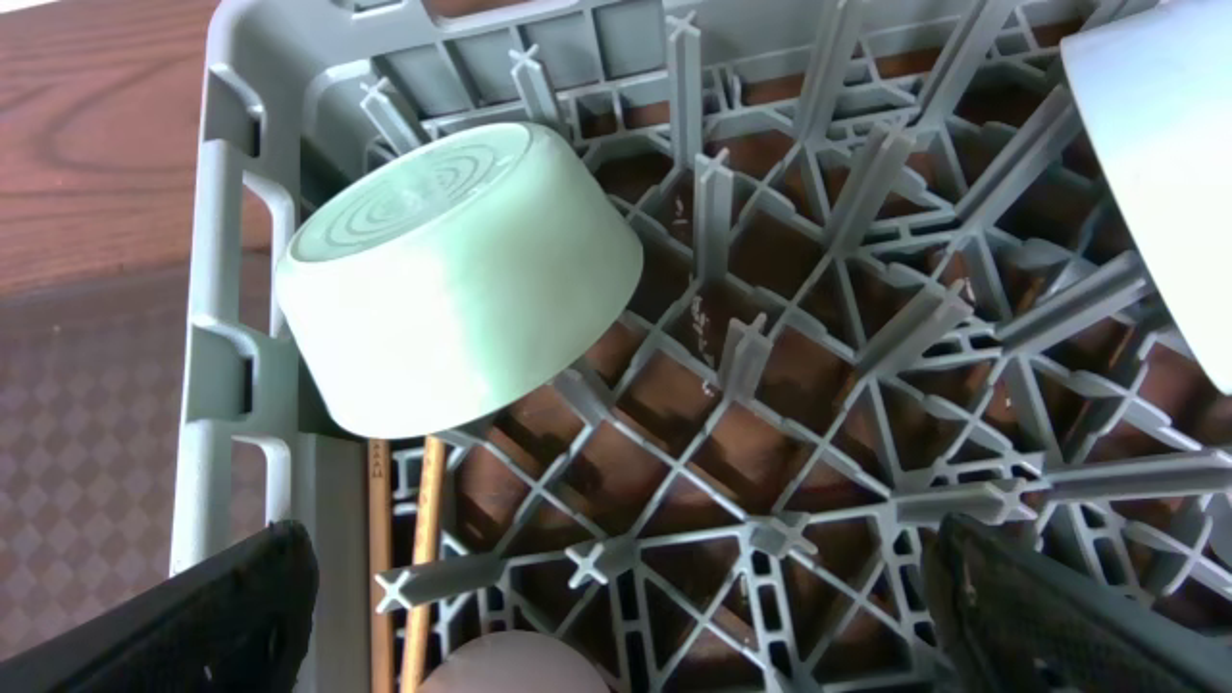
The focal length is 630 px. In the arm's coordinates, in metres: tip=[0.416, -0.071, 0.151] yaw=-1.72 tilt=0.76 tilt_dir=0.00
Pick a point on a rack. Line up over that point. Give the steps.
Rack: at (222, 289)
Where the gripper would land: (664, 559)
Gap right in the image ≈ -0.131 m
Gap up in the image ≈ 0.078 m
Image right, in the arm's axes = (cos(yaw), sin(yaw)) = (cos(-1.72), sin(-1.72)) = (-0.149, -0.989)
Image up, in the arm's axes = (-sin(yaw), cos(yaw)) = (0.989, -0.149)
Move = gap right × image right + gap up × image up = -0.131 × (-0.149, -0.989) + 0.078 × (0.989, -0.149) = (0.097, 0.118) m
Target = tip + move = (0.416, -0.071) + (0.097, 0.118) = (0.513, 0.047) m
Length of the move = √(0.097² + 0.118²) = 0.153 m
Lined up before moving (within 0.02 m)? 0.153 ≥ 0.02, so no
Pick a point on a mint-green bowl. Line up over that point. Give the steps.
Mint-green bowl: at (453, 272)
Where the gripper would land: (664, 559)
Gap right in the image ≈ -0.047 m
Gap up in the image ≈ 0.071 m
Image right, in the arm's axes = (cos(yaw), sin(yaw)) = (cos(-1.72), sin(-1.72)) = (-0.149, -0.989)
Image up, in the arm's axes = (-sin(yaw), cos(yaw)) = (0.989, -0.149)
Move = gap right × image right + gap up × image up = -0.047 × (-0.149, -0.989) + 0.071 × (0.989, -0.149) = (0.077, 0.036) m
Target = tip + move = (0.416, -0.071) + (0.077, 0.036) = (0.493, -0.035) m
Length of the move = √(0.077² + 0.036²) = 0.085 m
Lined up before moving (within 0.02 m)? 0.085 ≥ 0.02, so no
